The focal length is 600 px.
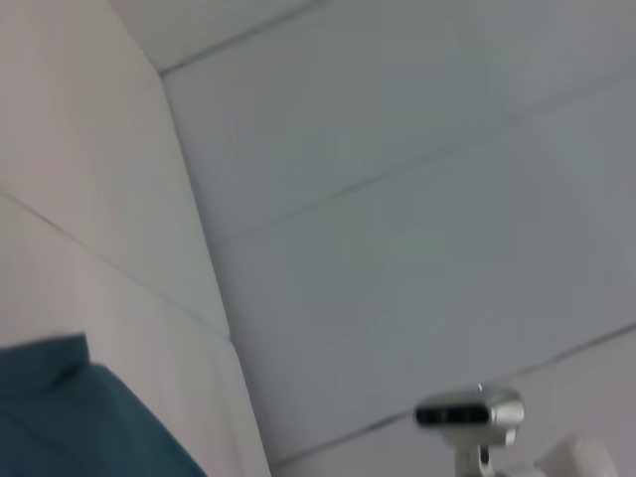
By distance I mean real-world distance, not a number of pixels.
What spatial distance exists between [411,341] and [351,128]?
0.398m

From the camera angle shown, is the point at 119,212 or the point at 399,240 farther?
the point at 399,240

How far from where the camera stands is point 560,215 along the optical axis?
3.124ft

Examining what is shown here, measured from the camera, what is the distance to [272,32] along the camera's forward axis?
1.192 meters

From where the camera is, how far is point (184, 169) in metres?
1.138

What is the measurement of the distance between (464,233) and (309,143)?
1.066ft

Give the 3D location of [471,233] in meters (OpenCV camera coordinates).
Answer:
(0.258, -0.016, 0.979)

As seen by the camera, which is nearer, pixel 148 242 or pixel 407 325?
pixel 148 242

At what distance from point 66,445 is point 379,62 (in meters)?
0.888

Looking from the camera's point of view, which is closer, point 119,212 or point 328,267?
point 119,212

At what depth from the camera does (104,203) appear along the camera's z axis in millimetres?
694

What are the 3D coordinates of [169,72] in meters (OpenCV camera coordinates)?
(-0.285, -0.343, 1.221)

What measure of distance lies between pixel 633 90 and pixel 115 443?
938mm

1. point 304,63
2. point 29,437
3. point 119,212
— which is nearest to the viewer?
point 29,437

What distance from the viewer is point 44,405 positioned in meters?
0.434

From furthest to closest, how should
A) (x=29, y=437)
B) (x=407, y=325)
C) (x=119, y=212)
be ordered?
(x=407, y=325)
(x=119, y=212)
(x=29, y=437)

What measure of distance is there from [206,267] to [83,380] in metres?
0.530

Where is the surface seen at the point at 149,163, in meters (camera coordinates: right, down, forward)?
(-0.248, -0.122, 0.930)

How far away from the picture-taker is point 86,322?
54.5 cm

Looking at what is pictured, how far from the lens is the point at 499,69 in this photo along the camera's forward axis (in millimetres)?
1059

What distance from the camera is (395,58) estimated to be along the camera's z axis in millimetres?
1113

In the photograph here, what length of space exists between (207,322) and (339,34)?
0.616 meters

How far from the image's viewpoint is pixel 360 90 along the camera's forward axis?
1111 millimetres
